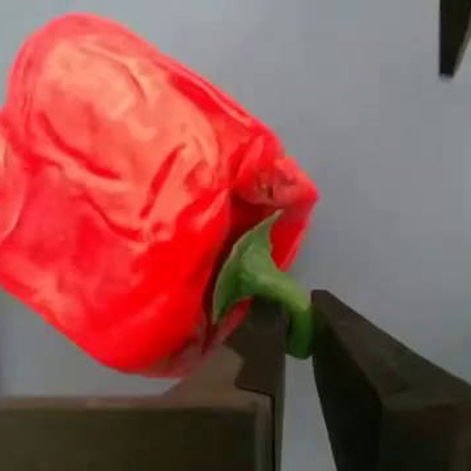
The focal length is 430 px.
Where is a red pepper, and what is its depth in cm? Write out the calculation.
Position in the image: (123, 198)
Edges: (73, 342), (231, 98)
Size in the image = √((231 − 73)² + (342 − 98)²) = 291 px
Physical size ≈ 6.4 cm
Distance = focal length × physical size / size in the image = 430 × 6.4 / 291 = 9.5 cm
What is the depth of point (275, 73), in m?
0.166
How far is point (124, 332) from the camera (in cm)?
8.7
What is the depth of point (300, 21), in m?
0.175
